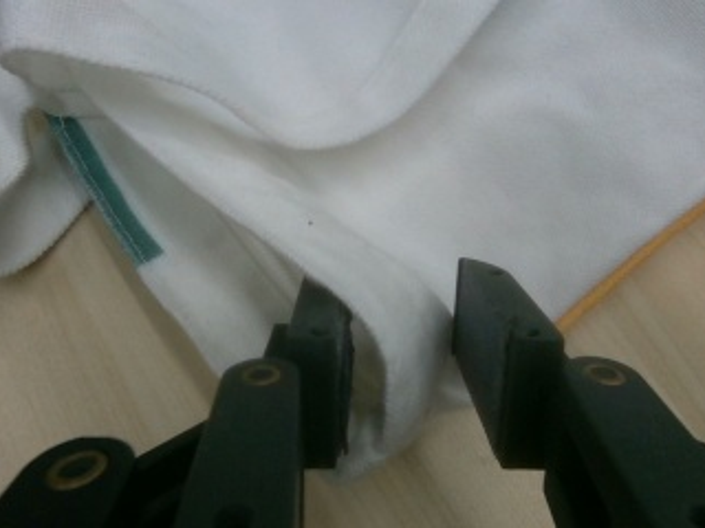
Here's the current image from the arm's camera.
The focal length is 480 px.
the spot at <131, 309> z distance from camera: 0.12 metres
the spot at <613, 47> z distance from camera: 0.16 metres
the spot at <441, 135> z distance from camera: 0.14 metres
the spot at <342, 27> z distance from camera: 0.16 metres
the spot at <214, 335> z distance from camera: 0.11 metres
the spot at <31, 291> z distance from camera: 0.12 metres
